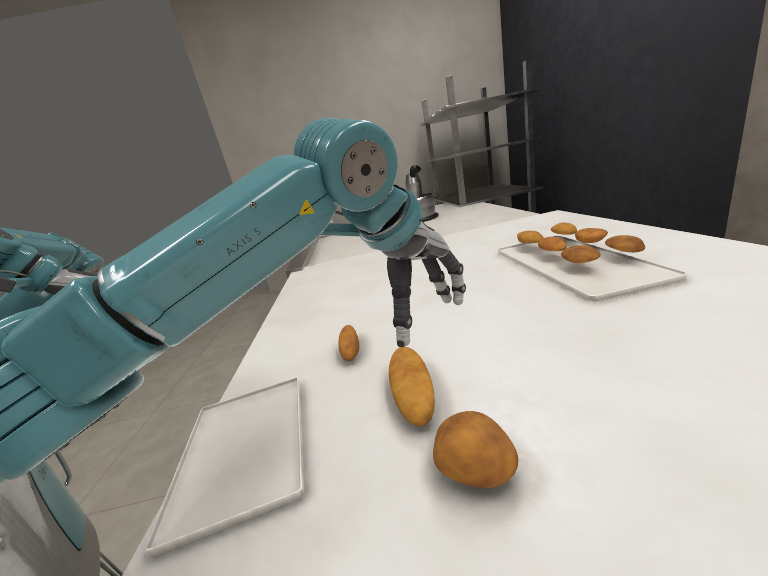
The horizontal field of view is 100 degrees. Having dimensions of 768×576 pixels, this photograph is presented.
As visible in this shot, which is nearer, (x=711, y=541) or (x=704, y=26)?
(x=711, y=541)

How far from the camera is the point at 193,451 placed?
2.195 ft

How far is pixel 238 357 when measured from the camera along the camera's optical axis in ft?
9.739

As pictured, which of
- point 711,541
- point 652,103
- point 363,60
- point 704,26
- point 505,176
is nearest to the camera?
point 711,541

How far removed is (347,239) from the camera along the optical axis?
106.28 inches

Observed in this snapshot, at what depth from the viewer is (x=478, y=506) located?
0.461m

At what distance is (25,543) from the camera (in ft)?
1.460

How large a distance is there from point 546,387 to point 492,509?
11.22 inches

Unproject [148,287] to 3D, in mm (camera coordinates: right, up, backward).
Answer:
(-146, 0, -199)

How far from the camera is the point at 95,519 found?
64.22 inches

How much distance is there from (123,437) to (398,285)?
2776 mm

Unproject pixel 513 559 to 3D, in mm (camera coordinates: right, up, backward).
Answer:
(159, -333, -395)

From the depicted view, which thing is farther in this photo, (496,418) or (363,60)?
(363,60)

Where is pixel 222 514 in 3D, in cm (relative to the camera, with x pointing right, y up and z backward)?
(-26.2, -36.7, -52.1)

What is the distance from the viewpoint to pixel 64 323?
0.194 metres

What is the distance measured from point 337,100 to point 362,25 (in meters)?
0.810

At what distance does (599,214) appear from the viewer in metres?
2.910

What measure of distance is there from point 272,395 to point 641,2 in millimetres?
3205

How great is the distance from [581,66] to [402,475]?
11.529 feet

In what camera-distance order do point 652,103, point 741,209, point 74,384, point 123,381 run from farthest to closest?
point 652,103 > point 741,209 > point 123,381 > point 74,384

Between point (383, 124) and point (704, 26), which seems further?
point (383, 124)

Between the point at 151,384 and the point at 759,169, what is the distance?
4247mm

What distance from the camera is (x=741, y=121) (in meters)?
1.743
